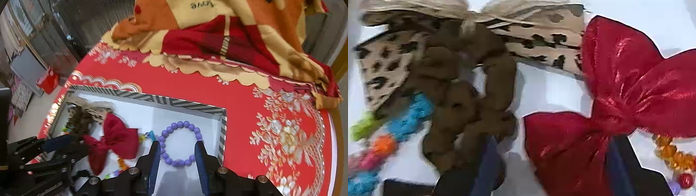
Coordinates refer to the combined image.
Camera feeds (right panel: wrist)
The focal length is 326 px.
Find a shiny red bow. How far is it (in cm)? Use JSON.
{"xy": [639, 91], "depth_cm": 15.5}
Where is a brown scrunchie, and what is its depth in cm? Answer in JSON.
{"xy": [470, 102], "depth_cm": 14.7}
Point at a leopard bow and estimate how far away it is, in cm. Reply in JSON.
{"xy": [386, 59], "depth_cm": 16.1}
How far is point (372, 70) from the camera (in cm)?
16.1
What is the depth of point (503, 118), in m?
0.150
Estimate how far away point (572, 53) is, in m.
0.167
